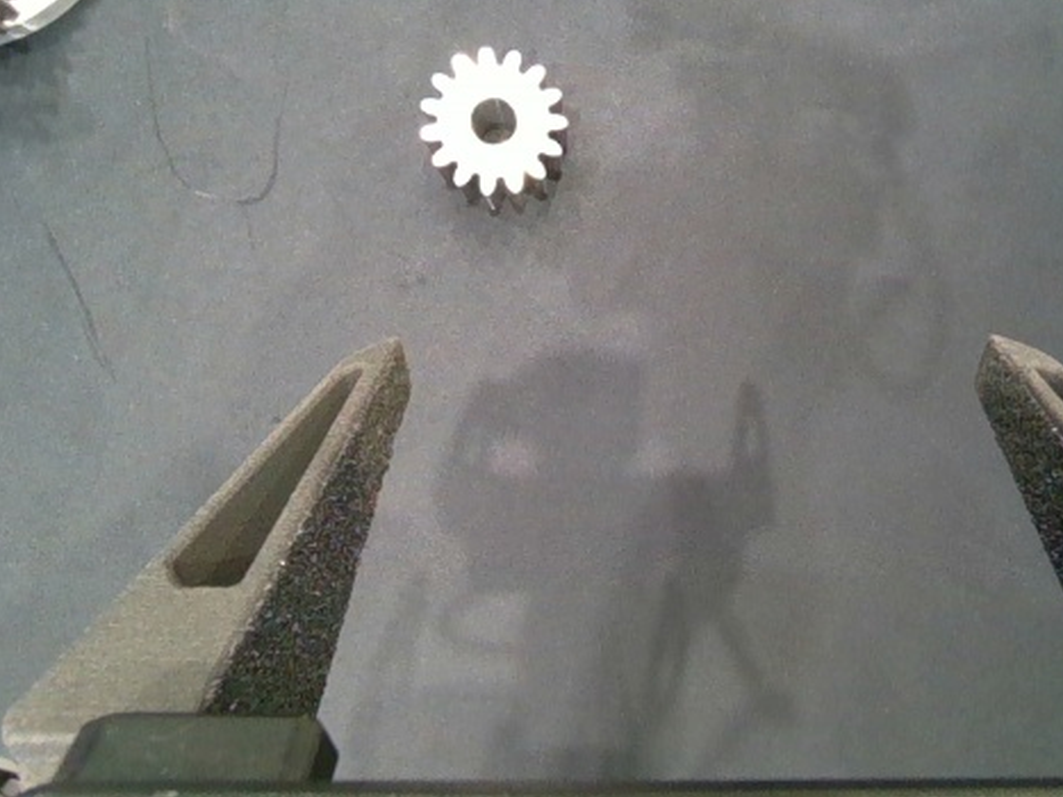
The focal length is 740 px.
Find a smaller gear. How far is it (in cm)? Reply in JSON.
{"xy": [495, 128], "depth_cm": 26.9}
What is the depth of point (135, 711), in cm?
6.5
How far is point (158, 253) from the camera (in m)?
0.275
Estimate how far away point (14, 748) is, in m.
0.064
